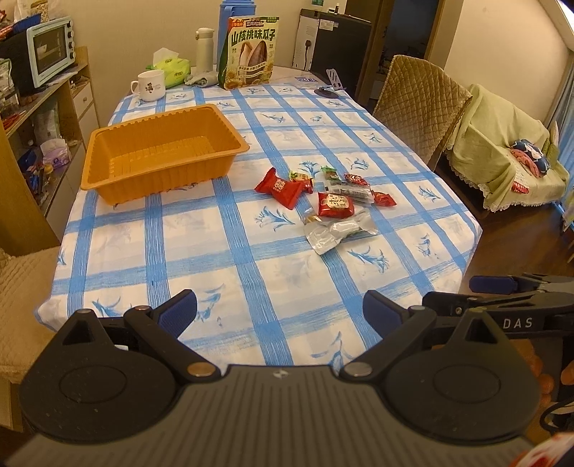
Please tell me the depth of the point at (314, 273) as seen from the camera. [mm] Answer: 349 mm.
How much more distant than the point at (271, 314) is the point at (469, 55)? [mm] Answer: 1171 mm.
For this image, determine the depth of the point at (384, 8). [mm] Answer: 2017 mm.
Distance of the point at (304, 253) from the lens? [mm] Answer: 371 mm.
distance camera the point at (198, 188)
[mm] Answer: 435 mm.
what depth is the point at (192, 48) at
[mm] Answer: 1191 mm.
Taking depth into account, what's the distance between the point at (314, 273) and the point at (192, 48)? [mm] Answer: 1454 mm.
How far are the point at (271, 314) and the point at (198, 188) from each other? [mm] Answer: 248 mm.
